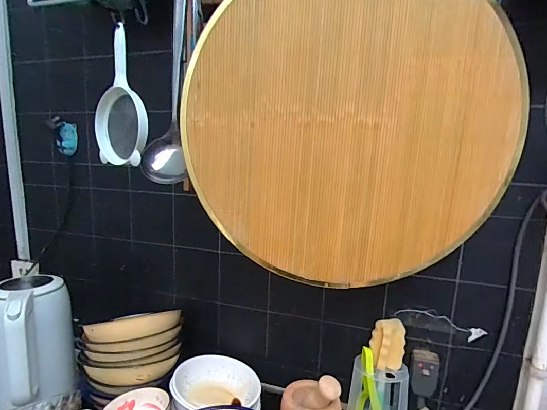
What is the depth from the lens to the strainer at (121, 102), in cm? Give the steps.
Edges: (121, 21), (121, 165)
Actual span parallel to the image plane: about 23.7 cm
Apparent span = 165 - 21 = 144 px
Focal length: about 350 px
Depth = focal length * actual span / apparent span = 350 * 23.7 / 144 = 57.6 cm
